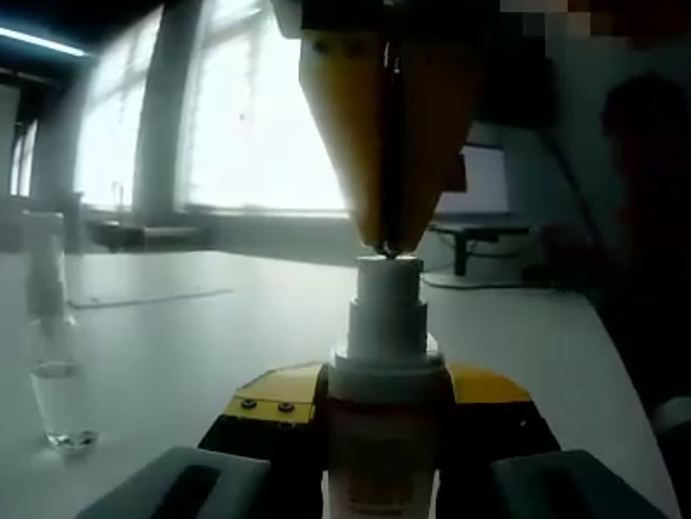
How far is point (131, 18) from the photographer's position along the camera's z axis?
2.55m

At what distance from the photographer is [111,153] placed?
103.37 inches

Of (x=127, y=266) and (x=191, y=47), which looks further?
(x=191, y=47)

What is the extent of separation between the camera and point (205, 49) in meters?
2.03

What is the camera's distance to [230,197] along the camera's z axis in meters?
1.93

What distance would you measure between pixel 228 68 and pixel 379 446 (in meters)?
2.31

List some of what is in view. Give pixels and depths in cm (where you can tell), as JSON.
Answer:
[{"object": "clear cover", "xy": [54, 327]}, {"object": "bottle", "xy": [382, 492], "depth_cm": 8.5}]

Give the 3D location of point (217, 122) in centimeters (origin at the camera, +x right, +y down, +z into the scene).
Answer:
(-77.5, -79.6, 196.9)

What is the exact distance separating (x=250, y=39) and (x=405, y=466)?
227.6 cm

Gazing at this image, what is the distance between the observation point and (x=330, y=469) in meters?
0.09

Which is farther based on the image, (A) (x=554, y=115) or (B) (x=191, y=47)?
(B) (x=191, y=47)

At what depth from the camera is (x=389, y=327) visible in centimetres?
8.7

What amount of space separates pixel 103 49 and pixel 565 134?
431.7 cm

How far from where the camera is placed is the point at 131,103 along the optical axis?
2491mm

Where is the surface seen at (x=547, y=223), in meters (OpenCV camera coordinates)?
(0.610, -0.096, 0.976)

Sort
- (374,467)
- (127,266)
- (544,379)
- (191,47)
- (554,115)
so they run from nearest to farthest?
(374,467) < (544,379) < (127,266) < (554,115) < (191,47)

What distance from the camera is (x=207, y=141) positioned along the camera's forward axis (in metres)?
2.02

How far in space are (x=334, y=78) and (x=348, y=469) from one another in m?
0.10
